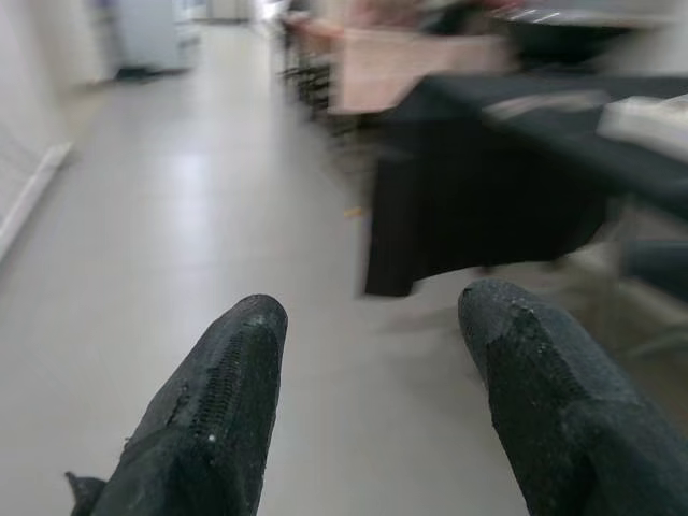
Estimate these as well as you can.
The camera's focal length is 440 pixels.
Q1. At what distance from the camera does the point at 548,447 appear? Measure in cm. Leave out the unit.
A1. 6.5

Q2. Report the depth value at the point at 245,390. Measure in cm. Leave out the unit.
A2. 7.0

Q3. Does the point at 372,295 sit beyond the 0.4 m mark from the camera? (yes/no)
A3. Yes

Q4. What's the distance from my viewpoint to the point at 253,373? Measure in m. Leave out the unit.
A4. 0.075

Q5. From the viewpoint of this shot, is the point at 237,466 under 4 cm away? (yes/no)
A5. No

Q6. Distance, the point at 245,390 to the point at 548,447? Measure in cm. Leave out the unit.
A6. 4.7

